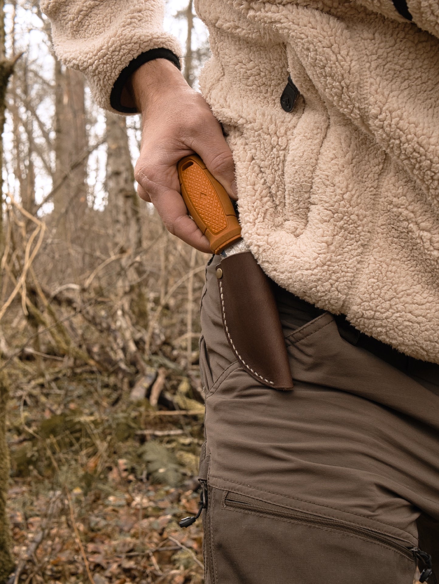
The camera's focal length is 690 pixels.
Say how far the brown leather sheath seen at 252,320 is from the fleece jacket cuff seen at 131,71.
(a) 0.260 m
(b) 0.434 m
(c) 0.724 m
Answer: a
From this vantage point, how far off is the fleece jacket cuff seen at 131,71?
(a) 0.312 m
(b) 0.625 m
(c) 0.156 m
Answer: b
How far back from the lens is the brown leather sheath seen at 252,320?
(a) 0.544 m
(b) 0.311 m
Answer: a
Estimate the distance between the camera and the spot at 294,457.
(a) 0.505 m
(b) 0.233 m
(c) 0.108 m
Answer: a
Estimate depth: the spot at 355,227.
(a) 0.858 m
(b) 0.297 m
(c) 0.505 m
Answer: c
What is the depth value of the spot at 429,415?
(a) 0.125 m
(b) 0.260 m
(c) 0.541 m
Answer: c
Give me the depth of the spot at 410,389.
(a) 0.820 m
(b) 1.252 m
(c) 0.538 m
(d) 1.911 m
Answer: c
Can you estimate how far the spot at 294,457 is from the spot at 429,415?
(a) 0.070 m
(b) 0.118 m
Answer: b
